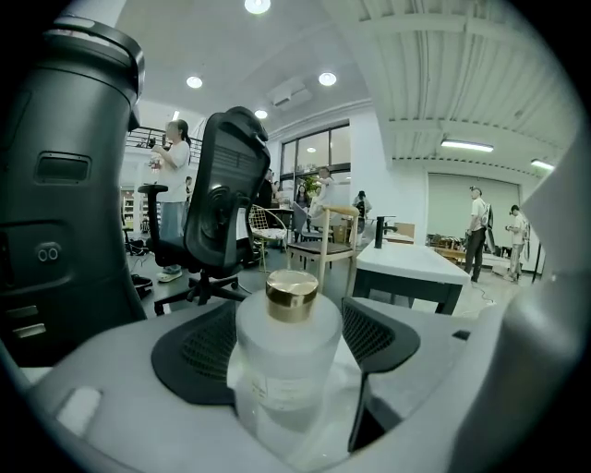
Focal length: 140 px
Operator: Which is farther away in this picture, the black office chair near [223, 207] or pixel [247, 188]?
Robot: pixel [247, 188]
Operator: What is the depth value of pixel [341, 180], in m?
Robot: 4.64
Operator: I want to know how far pixel [247, 188] is from the black office chair near [223, 207]. In m, please.
Robot: 0.18
Operator: Along the viewing direction, how far away is pixel [191, 235], in m?
Robot: 0.47
Operator: Estimate the camera's range to pixel [301, 152]. In m, please.
Robot: 5.54
Operator: Calculate the distance from pixel [391, 165] to pixel [301, 152]. In m, please.
Robot: 3.68
Operator: what is distance of pixel [391, 165] to the camera
In m, please.
Robot: 3.42
